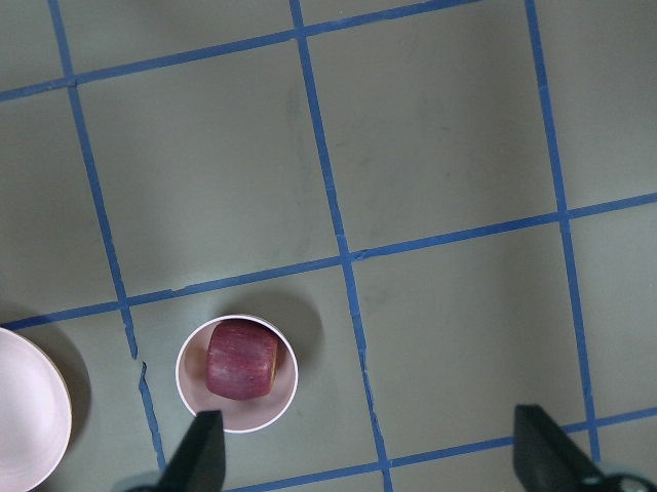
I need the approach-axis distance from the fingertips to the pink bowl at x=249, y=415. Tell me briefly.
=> 31.3 cm from the fingertips.
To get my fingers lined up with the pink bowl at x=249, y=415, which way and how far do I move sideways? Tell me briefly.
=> Maybe 9.7 cm to the left.
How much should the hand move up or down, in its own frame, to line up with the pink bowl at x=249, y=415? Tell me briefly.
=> The gripper should go 14.8 cm down.
